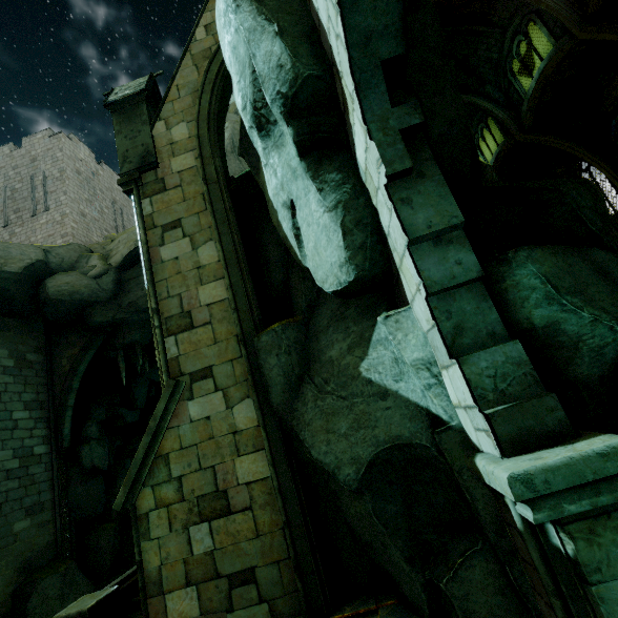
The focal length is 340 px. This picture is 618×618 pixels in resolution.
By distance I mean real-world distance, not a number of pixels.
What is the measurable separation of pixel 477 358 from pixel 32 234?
94.2ft

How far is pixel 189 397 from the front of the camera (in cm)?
617

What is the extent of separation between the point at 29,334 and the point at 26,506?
8479 mm

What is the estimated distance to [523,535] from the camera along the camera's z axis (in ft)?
8.02

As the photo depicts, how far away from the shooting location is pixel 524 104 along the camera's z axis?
18.9 metres

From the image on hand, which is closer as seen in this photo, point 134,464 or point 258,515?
point 258,515

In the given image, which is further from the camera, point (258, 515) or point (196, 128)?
point (196, 128)

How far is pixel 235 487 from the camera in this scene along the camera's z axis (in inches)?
222

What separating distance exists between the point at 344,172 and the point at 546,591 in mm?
4560

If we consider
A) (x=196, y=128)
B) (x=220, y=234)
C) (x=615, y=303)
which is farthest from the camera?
(x=196, y=128)

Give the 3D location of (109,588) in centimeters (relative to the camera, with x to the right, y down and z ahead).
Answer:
(-472, 662, 802)

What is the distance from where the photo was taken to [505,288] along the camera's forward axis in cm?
337

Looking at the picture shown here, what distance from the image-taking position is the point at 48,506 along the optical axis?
16.5 meters

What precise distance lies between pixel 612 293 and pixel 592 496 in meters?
2.17

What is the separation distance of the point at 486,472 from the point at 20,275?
20866 mm

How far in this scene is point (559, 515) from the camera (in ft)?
7.24

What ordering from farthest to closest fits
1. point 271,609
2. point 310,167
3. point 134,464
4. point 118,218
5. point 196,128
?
point 118,218, point 196,128, point 134,464, point 271,609, point 310,167

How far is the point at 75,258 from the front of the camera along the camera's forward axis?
19055 millimetres

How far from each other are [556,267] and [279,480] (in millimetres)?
4896

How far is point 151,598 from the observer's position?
540 centimetres

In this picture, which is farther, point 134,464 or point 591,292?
point 134,464

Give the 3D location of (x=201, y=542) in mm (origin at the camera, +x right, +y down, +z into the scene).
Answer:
(-1752, 3813, 5497)

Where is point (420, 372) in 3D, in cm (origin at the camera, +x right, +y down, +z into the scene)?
(131, 74, 392)
